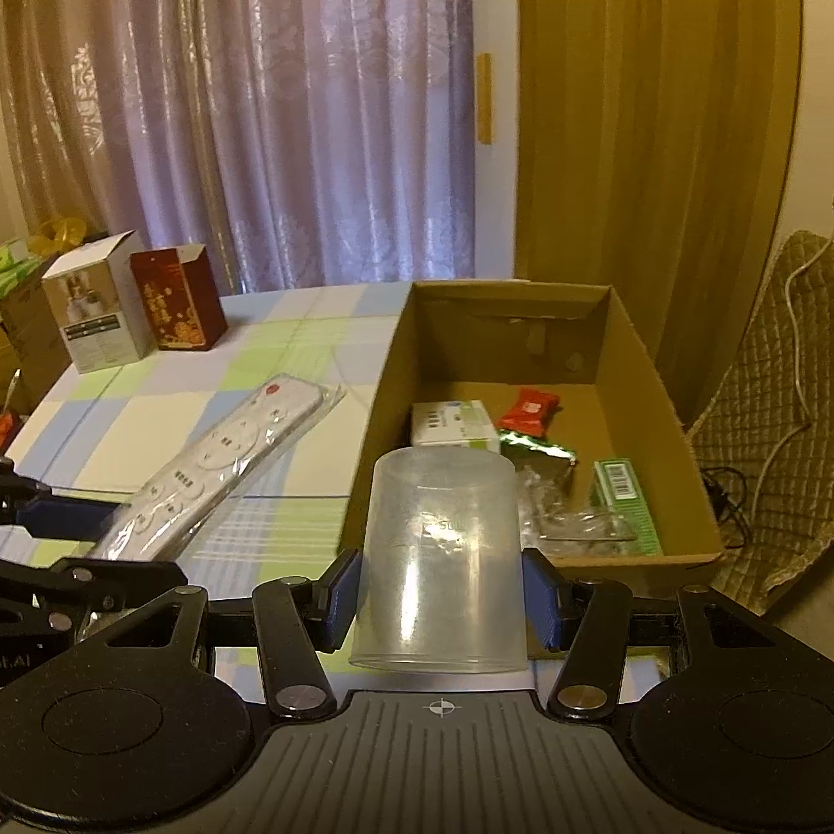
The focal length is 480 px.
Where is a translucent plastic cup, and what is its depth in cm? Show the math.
Location: (440, 577)
Endpoints: (364, 559), (519, 559)
Size in pixels = 519 − 364 = 155 px
True size ≈ 4.4 cm
Distance = focal length × true size ÷ size in pixels = 480 × 4.4 ÷ 155 = 13.6 cm
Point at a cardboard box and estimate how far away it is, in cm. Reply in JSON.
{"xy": [468, 340], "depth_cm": 51.5}
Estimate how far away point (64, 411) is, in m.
0.56
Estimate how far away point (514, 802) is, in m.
0.04
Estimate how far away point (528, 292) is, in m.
0.47
